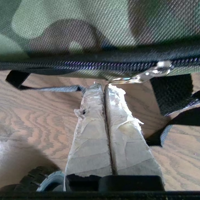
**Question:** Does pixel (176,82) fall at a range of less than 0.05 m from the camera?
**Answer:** no

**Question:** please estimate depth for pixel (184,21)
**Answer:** around 0.075 m

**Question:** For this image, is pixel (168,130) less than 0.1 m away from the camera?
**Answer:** no

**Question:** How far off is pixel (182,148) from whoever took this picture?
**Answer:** around 0.267 m

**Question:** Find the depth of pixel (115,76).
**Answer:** around 0.106 m

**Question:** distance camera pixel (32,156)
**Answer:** around 0.459 m

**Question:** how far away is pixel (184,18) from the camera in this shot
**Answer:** around 0.075 m

